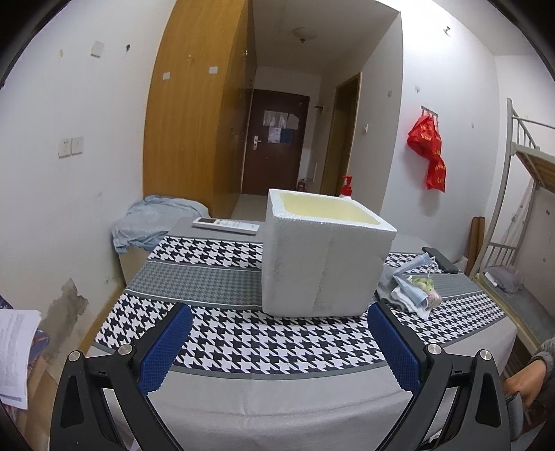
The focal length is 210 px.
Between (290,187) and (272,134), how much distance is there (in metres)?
1.071

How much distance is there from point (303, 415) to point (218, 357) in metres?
0.127

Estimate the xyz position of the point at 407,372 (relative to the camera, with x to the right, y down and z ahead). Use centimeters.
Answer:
(5.1, 5.2, 6.1)

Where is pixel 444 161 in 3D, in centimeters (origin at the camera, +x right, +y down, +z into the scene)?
(142.6, -69.2, 133.2)

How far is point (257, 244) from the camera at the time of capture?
534 mm

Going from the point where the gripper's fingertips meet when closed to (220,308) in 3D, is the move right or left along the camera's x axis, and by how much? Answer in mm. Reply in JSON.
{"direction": "left", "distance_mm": 93}

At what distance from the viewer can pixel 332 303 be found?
1.021ft

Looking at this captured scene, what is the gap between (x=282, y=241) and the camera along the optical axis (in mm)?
258

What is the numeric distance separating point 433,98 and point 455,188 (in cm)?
85.0

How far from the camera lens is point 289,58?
99.34 inches

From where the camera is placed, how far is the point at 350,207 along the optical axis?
38.7 cm

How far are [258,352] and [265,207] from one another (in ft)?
10.471

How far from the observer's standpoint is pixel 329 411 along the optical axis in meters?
0.180

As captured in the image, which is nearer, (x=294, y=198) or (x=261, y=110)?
(x=294, y=198)

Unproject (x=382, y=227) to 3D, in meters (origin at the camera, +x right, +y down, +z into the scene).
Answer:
(0.145, -0.020, 0.273)

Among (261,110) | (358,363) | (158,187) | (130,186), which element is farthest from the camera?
(261,110)

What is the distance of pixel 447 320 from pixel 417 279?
0.121m

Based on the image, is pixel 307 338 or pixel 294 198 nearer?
pixel 307 338

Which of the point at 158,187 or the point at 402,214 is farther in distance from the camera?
the point at 402,214

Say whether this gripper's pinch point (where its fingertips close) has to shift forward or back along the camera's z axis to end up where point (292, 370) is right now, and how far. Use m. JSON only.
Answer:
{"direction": "forward", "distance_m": 0.102}

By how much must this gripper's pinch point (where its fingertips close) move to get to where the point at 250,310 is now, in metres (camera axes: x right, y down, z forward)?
(-0.044, 0.074, 0.195)

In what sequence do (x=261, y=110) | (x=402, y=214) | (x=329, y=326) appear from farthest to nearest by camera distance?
1. (x=261, y=110)
2. (x=402, y=214)
3. (x=329, y=326)

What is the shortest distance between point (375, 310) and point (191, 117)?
1.561 m

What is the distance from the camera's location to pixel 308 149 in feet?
12.180

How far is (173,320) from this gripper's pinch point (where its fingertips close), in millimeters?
66

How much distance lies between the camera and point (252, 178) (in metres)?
3.876

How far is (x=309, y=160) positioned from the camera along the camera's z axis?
3.764 m
